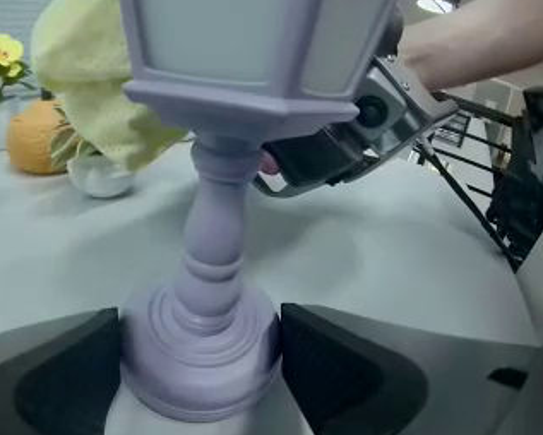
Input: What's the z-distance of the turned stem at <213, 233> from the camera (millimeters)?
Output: 71 mm
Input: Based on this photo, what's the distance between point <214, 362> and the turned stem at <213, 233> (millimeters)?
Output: 50 mm
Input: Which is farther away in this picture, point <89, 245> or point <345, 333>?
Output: point <89, 245>
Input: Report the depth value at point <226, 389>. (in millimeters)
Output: 85 mm
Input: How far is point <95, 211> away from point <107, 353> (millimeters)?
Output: 141 mm
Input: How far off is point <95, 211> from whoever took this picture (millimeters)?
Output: 171 mm
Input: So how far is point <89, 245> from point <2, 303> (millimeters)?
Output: 65 mm
